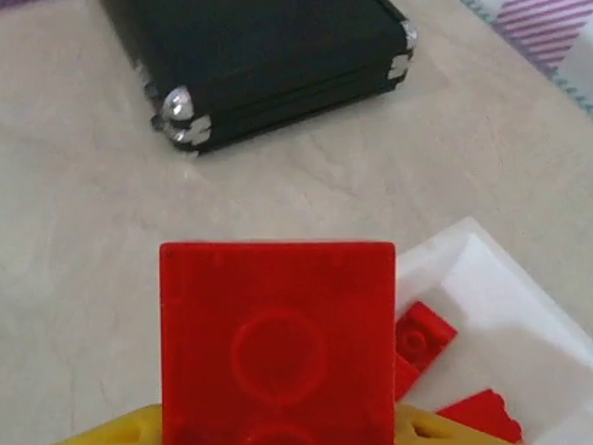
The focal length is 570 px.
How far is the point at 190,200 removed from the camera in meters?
0.415

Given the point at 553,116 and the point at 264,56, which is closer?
the point at 264,56

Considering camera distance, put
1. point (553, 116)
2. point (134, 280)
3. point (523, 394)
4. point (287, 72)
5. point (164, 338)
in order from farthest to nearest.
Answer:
point (553, 116) > point (287, 72) > point (134, 280) > point (523, 394) > point (164, 338)

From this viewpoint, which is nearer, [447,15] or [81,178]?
[81,178]

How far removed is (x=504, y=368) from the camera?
13.75 inches

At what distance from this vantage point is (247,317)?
69 mm

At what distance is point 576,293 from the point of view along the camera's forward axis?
0.402 meters

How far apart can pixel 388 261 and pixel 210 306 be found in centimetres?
2.3

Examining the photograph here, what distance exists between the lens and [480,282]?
33.5 centimetres

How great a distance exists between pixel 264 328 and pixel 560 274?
0.391 m

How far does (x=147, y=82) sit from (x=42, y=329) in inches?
7.54

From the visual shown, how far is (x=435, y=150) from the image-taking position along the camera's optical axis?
467 mm

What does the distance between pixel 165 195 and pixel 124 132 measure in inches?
2.89

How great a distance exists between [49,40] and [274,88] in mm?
237

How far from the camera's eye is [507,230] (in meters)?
0.428

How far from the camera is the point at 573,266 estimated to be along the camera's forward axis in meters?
0.414

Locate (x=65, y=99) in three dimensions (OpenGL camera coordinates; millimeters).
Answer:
(-193, 102, -460)

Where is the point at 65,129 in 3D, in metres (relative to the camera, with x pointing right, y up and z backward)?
(-0.185, 0.074, -0.442)

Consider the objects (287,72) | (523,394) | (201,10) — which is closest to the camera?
(523,394)

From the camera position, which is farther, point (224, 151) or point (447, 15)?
point (447, 15)

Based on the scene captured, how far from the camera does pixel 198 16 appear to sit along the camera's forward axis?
16.92 inches

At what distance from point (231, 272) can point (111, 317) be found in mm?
313

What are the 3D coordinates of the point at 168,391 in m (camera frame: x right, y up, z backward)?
(-0.016, -0.021, -0.069)
